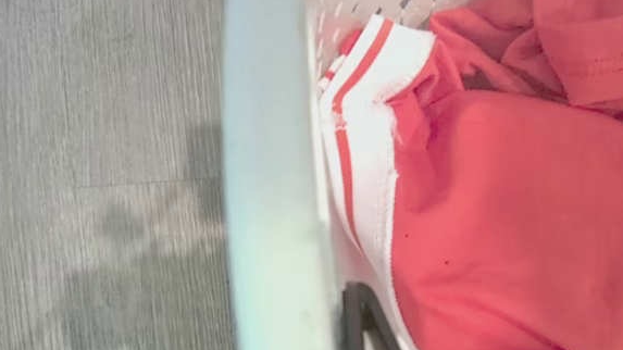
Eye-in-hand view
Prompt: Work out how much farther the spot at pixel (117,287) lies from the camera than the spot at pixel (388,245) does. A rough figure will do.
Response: ~0.15 m.

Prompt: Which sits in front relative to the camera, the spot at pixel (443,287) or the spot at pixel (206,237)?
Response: The spot at pixel (443,287).

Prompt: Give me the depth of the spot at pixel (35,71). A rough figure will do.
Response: ~0.31 m.

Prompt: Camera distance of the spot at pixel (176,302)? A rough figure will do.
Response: ~0.30 m.

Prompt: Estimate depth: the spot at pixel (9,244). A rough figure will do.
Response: ~0.29 m.

